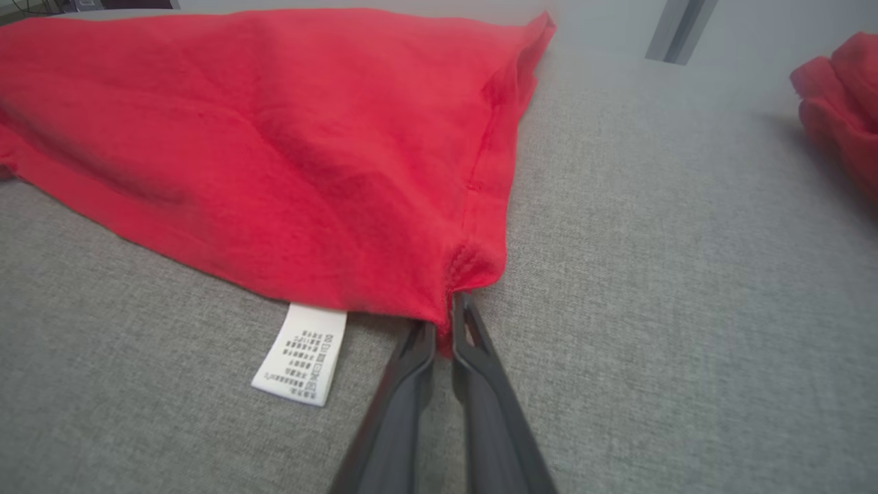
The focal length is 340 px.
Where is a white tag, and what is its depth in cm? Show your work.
Pixel: (293, 376)
Edge pixels: (287, 397), (311, 307)
Apparent size = √((311 − 287)² + (397 − 307)²) = 93 px
True size ≈ 2.9 cm
Depth = focal length × true size ÷ apparent size = 340 × 2.9 ÷ 93 = 10.6 cm
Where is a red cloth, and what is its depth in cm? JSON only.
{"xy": [282, 141], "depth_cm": 14.2}
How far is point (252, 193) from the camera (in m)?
0.14
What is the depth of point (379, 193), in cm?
12.0
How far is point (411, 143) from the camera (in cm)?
14.1
